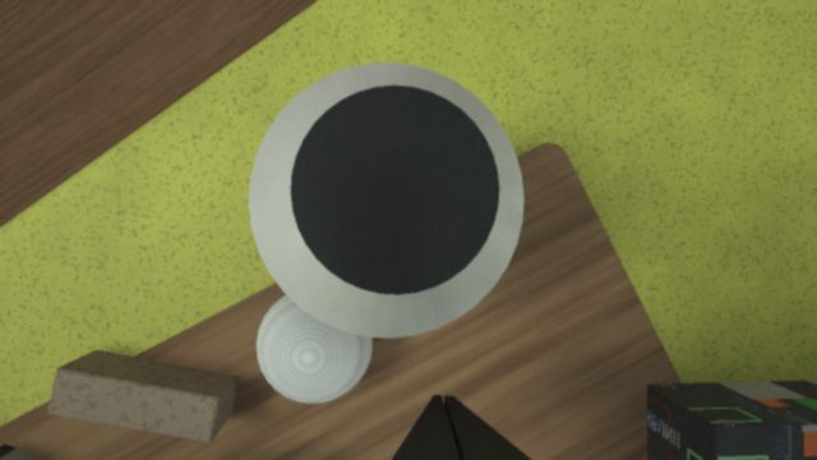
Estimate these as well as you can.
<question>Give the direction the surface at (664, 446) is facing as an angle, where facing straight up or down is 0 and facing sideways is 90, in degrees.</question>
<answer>90</answer>
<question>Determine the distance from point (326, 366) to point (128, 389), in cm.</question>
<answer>7.3</answer>
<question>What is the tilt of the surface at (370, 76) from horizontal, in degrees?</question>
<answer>59</answer>
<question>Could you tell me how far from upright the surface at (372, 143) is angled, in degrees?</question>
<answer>90</answer>
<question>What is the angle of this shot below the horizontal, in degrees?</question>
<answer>86</answer>
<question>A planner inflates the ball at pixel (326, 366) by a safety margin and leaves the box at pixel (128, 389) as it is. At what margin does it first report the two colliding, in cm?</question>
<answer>1.7</answer>
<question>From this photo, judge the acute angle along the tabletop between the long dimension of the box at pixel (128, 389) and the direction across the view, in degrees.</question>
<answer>12</answer>
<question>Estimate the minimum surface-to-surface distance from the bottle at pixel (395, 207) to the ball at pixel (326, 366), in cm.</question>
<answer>0.4</answer>
